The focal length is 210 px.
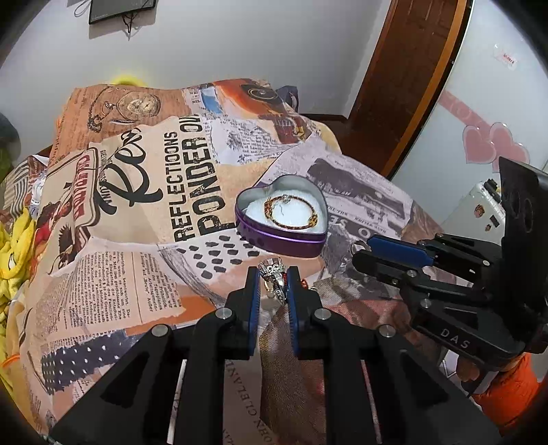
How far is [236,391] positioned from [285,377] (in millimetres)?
37

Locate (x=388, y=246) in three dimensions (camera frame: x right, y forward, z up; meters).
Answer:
(0.092, 0.153, -0.021)

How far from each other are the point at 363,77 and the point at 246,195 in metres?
2.191

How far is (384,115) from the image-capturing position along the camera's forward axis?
5.304ft

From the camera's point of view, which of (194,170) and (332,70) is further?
(332,70)

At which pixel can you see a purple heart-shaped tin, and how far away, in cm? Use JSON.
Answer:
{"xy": [274, 236], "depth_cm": 19.9}

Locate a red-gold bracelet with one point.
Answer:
[291,212]

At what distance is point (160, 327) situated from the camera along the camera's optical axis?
67mm

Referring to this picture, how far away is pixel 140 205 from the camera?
21.9 centimetres

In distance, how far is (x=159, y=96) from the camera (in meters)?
0.456

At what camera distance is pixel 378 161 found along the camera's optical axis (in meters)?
1.771

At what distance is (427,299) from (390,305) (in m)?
0.112

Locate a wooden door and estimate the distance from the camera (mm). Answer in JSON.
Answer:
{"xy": [404, 81], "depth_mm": 1282}

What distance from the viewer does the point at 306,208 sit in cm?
23.1

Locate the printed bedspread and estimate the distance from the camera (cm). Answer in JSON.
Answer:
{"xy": [144, 212], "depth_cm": 21.5}

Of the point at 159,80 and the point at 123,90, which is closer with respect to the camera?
the point at 123,90

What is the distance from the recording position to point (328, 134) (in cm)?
57.0

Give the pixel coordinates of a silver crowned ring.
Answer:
(273, 270)

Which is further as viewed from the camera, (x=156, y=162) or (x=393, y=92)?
(x=393, y=92)

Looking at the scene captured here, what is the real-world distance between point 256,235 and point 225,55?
141.7 centimetres

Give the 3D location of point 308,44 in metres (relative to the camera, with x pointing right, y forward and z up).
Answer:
(0.261, 1.202, 1.383)

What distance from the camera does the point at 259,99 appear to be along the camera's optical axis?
631mm
